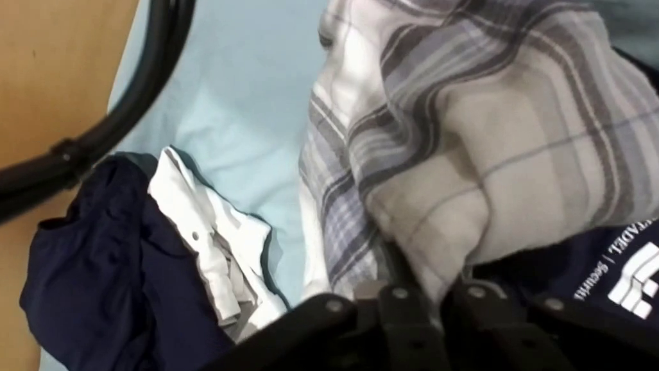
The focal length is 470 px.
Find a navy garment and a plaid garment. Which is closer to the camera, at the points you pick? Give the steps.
Navy garment: at (114, 302), depth ≈ 45.8 cm
Plaid garment: at (491, 145), depth ≈ 13.7 cm
Depths: 13.7 < 45.8
Closer: plaid garment
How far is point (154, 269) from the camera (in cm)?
46.4
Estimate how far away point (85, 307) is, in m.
0.453
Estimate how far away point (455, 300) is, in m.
0.133
